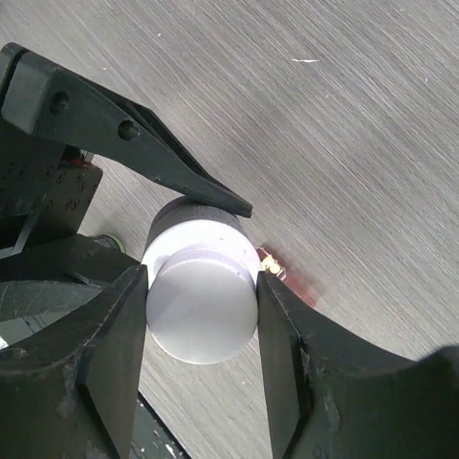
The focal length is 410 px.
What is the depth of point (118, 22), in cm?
46.0
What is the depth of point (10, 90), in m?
0.124
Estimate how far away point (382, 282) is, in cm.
39.8
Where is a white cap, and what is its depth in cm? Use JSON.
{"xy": [202, 298], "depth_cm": 13.9}
